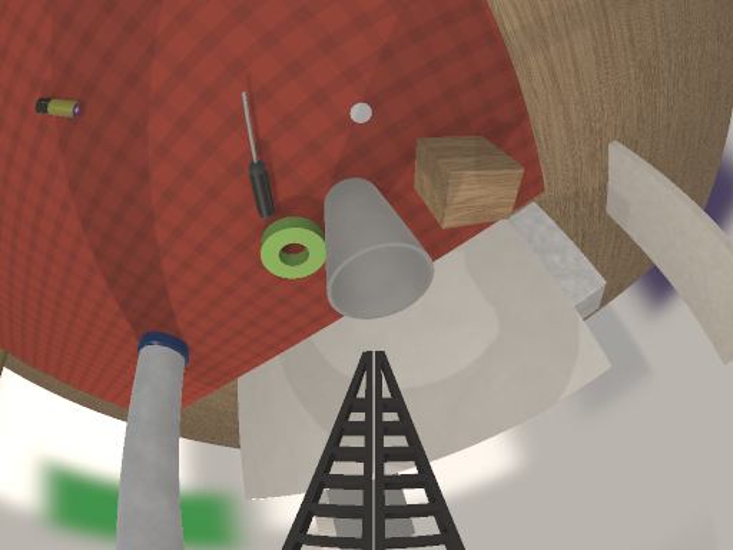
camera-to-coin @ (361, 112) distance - 8.8 inches
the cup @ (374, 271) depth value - 10.7 inches
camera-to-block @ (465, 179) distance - 8.4 inches
